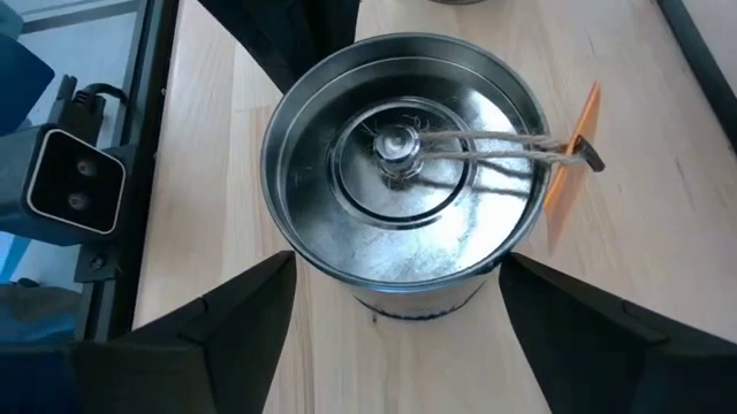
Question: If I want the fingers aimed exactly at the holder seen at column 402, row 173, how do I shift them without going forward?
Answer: Left 0.0 inches and up 1.1 inches

